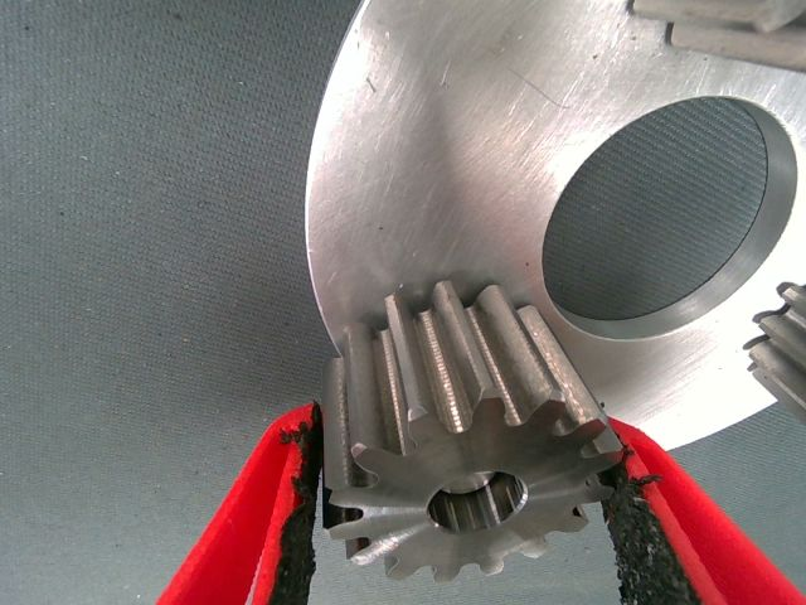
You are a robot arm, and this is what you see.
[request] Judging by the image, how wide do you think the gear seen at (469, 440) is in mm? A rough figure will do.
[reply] 46
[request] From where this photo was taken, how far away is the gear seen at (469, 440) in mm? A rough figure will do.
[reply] 72
